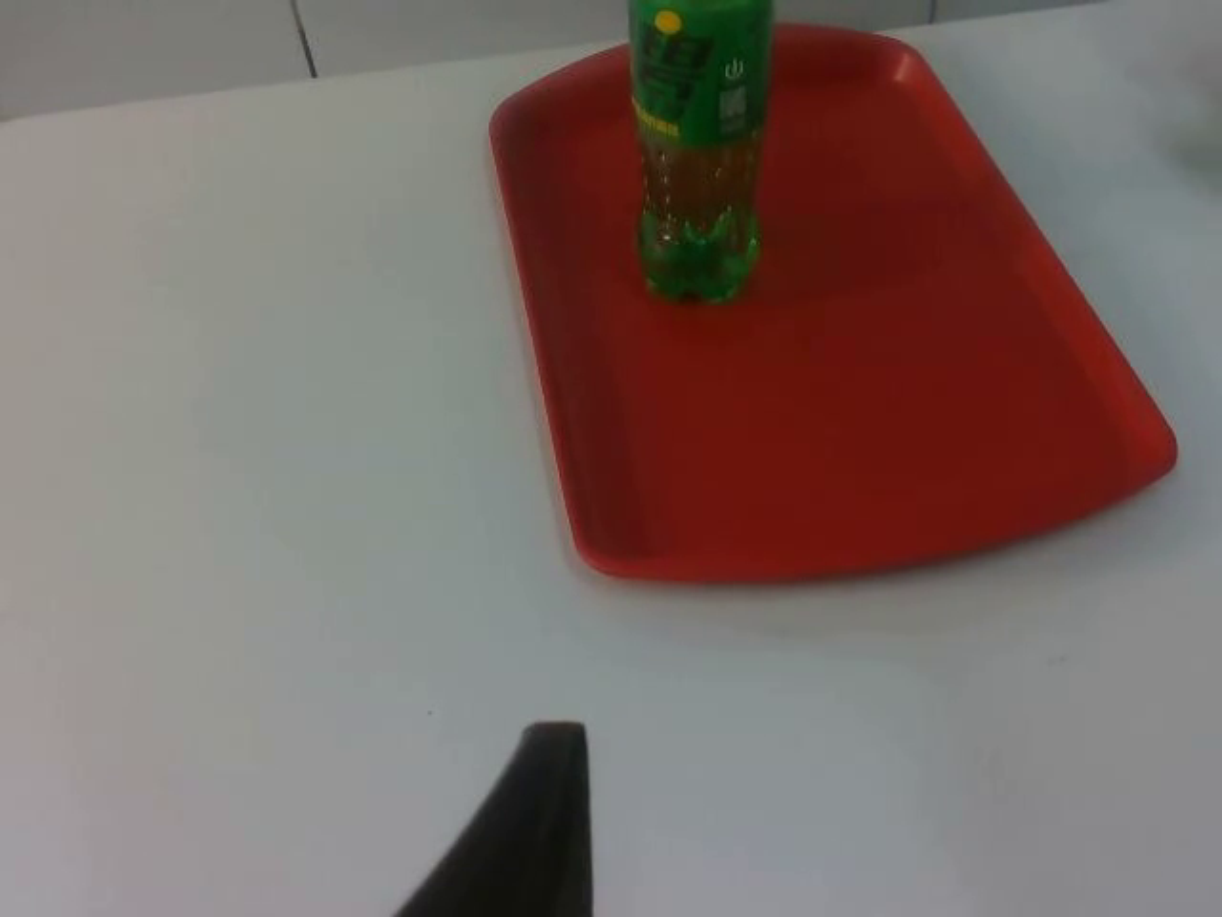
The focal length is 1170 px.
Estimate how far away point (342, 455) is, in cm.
52.4
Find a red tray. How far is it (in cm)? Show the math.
Position in the image: (909, 396)
Opposite edges: (536, 353), (1049, 247)
Size in the image = sqrt((1049 - 536)^2 + (353 - 247)^2) = 524 px
Actual size ≈ 25.6 cm
Distance = focal length * actual size / size in the image = 1170 * 25.6 / 524 = 57.2 cm
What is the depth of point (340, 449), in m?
0.526
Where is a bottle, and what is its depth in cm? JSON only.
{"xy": [701, 52], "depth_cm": 46.5}
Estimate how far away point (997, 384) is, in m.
0.532
